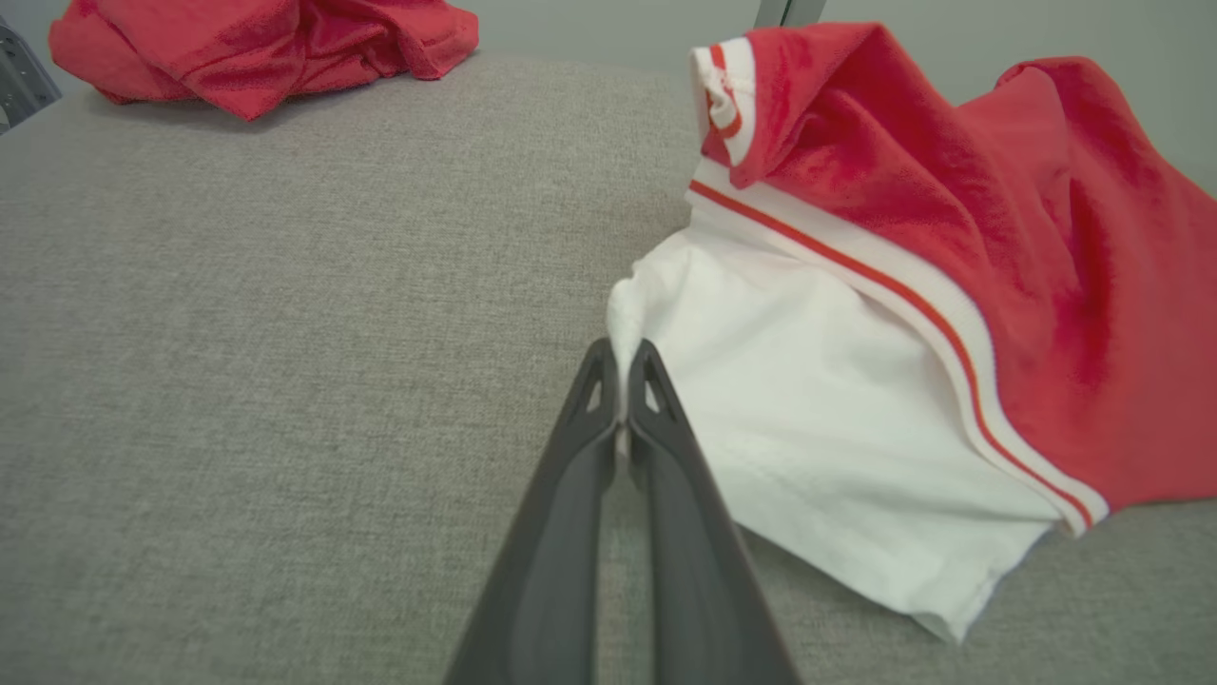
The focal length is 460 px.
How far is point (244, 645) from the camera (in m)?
0.096
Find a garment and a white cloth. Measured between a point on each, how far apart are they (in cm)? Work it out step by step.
Garment: pixel (1008, 226), depth ≈ 13.1 cm
White cloth: pixel (856, 477), depth ≈ 11.2 cm
Offset across the image ≈ 8.6 cm
Depth offset = 13.1 − 11.2 = 1.9 cm
Straight-line distance = √(offset across the image² + depth offset²) = √(8.6² + 1.9²) = 8.8 cm
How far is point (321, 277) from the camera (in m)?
0.157
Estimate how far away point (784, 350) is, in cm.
12.9
